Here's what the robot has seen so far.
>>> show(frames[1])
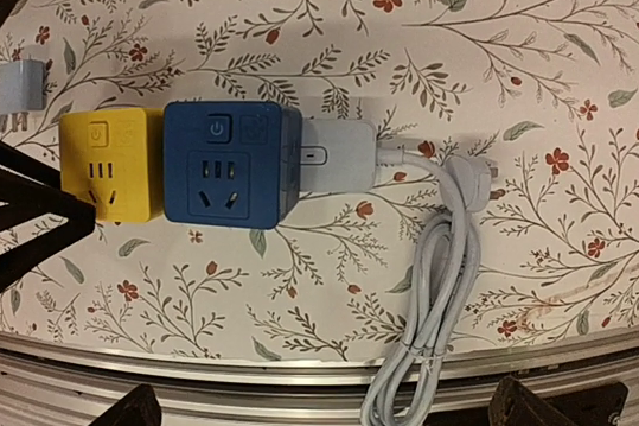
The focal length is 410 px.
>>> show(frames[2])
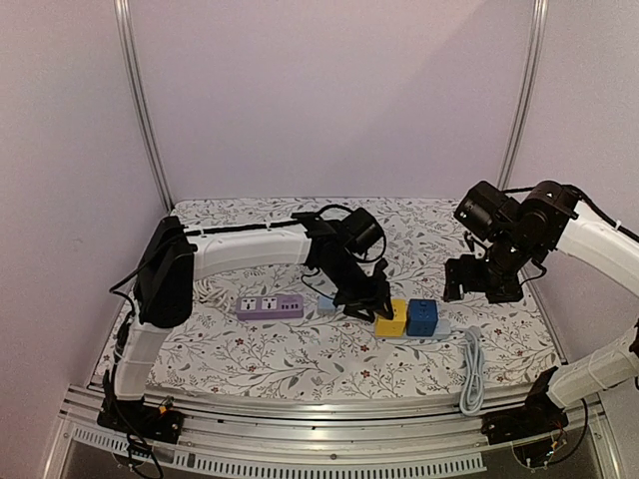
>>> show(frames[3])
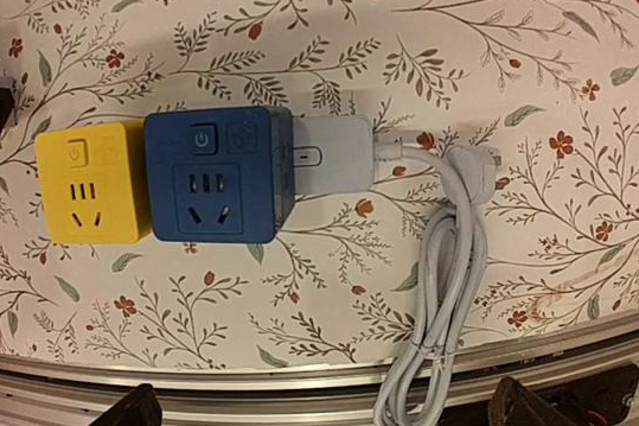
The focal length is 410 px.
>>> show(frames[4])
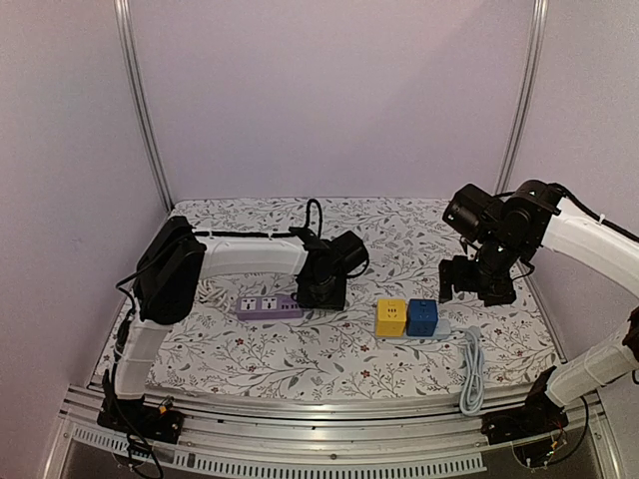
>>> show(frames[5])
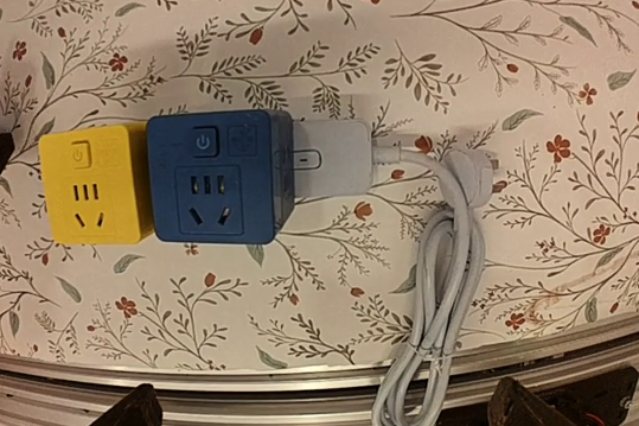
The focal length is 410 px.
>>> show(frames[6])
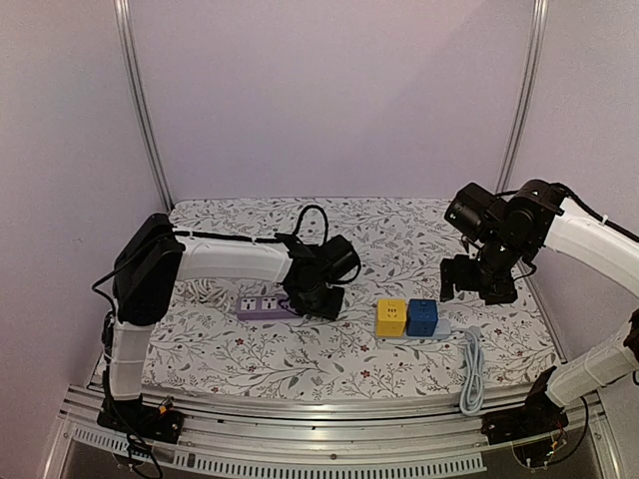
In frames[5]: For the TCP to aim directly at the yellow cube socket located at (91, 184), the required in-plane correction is 11 cm left and 2 cm up.
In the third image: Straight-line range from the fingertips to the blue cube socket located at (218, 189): 11 cm.
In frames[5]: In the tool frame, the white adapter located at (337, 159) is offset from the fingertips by 1 cm right, 1 cm up and 15 cm forward.
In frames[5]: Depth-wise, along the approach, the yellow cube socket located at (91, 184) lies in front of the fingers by 10 cm.
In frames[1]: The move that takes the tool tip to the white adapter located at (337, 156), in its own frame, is 1 cm right, 1 cm up and 17 cm forward.
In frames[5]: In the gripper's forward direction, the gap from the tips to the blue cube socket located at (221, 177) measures 10 cm.
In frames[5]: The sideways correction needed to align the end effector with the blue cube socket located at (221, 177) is 4 cm left.
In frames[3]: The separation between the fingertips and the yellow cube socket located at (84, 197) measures 15 cm.
